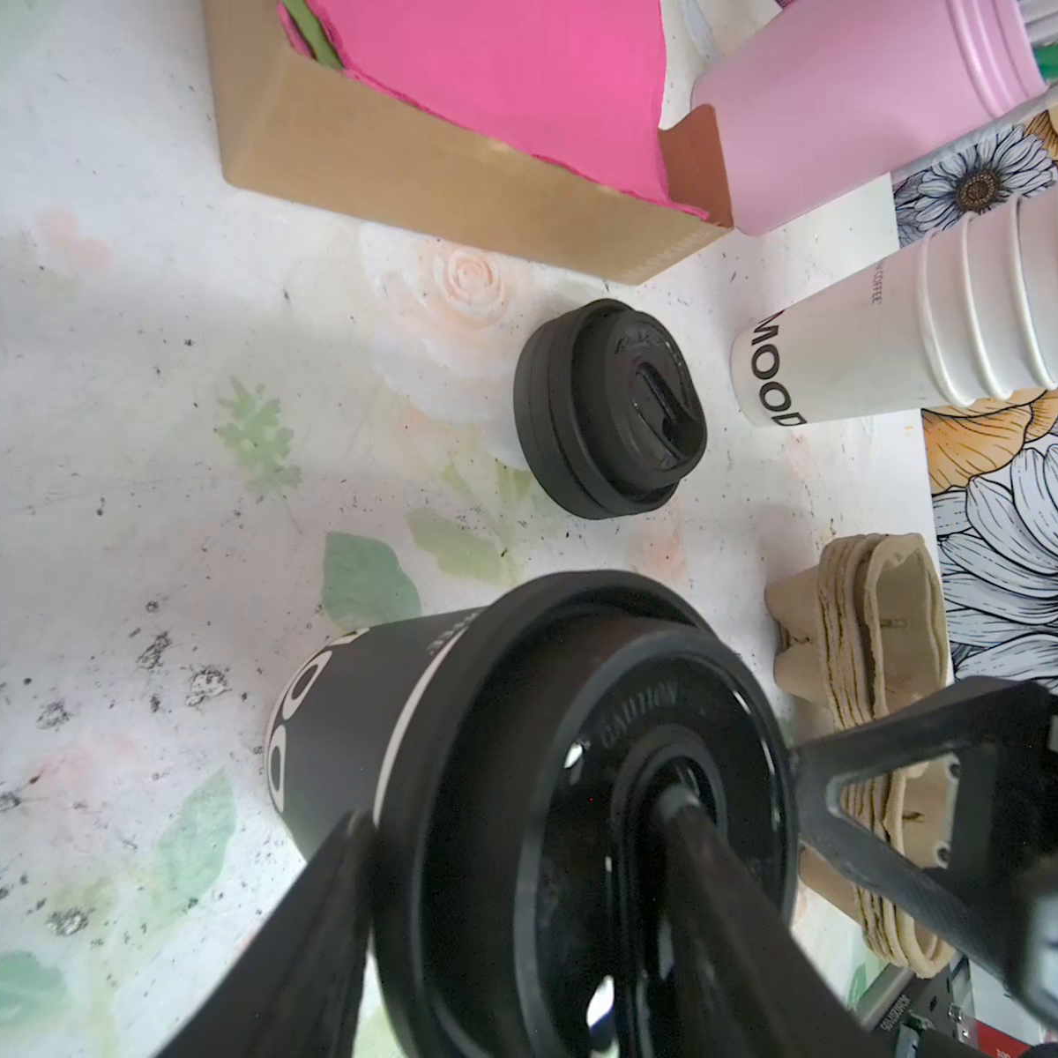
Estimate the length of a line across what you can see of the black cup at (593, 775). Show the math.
Actual size ≈ 7.2 cm
Edges: (376, 891), (759, 688)
Size in the image = √((759 − 376)² + (891 − 688)²) = 433 px
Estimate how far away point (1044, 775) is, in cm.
14.5
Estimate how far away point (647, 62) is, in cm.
28.4
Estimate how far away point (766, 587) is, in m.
0.37
